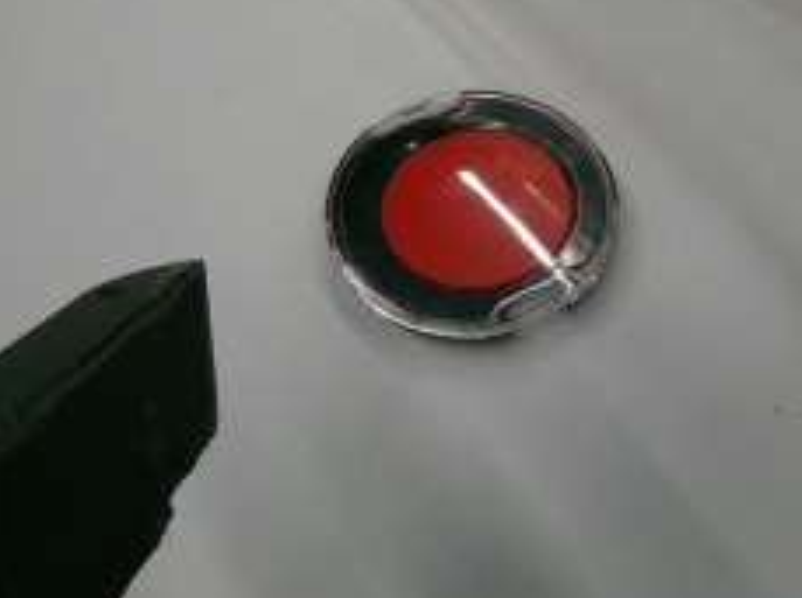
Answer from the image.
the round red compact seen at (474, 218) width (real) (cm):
6.1
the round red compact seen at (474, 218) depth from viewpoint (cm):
16.0
